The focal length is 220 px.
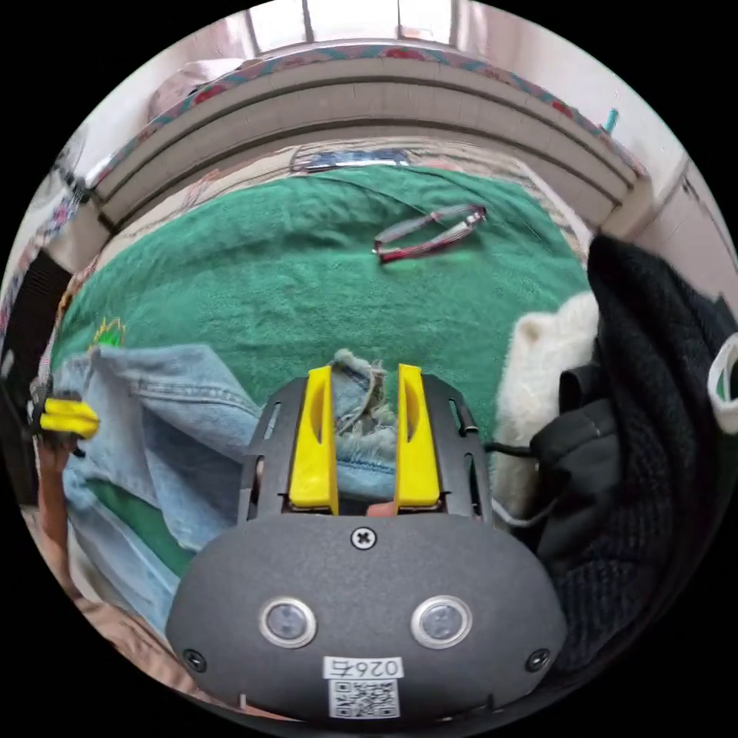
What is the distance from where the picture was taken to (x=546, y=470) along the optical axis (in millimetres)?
82

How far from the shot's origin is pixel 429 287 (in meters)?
0.202

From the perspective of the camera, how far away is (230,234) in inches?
8.82

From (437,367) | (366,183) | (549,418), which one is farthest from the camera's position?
(366,183)

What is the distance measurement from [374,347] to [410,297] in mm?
64

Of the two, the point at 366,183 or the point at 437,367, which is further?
the point at 366,183

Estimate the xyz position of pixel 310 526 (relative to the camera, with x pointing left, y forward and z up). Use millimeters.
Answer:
(16, 46, -39)

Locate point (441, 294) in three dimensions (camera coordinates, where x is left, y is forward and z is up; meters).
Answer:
(-0.070, 0.199, 0.078)

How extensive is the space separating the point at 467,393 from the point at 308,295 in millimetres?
176

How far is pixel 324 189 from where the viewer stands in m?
0.230

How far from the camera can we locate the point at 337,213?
223 millimetres

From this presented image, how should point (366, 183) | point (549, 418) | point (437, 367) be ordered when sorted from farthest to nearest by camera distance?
1. point (366, 183)
2. point (437, 367)
3. point (549, 418)

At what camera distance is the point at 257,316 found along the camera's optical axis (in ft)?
0.650

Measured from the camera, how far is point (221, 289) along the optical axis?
0.692 ft

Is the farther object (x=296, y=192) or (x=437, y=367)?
(x=296, y=192)

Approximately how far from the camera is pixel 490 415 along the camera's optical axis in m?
0.165

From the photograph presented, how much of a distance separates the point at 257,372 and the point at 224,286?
0.428ft

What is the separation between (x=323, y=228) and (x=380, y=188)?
9.9cm

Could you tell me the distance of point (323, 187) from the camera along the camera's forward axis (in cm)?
23.1

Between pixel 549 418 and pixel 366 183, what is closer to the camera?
pixel 549 418

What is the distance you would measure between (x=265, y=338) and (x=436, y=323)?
0.530ft

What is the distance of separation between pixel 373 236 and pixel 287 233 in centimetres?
10.7

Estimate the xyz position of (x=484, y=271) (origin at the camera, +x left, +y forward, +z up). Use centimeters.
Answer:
(-12.7, 20.7, 11.4)
